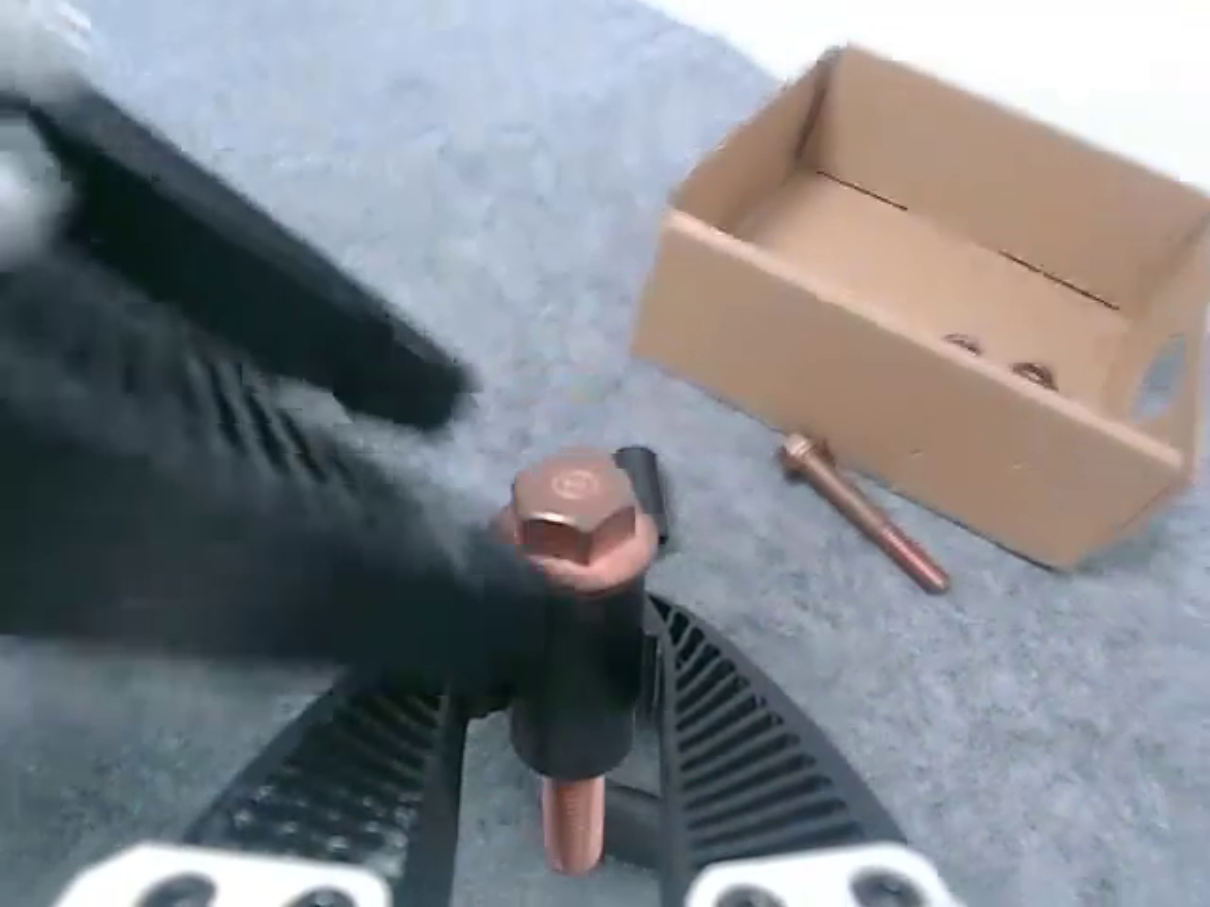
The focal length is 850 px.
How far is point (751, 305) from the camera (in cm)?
30.0
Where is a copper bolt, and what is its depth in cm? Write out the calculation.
Location: (804, 458)
Edge pixels: (785, 439), (949, 581)
Span in the image = √((949 − 785)² + (581 − 439)²) = 217 px
Real span ≈ 7.5 cm
Distance from the camera = focal length × real span / span in the image = 850 × 7.5 / 217 = 29.4 cm
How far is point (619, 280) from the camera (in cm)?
37.3
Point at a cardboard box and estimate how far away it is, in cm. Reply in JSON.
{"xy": [883, 216], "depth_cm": 43.4}
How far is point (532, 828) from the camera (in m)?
0.23
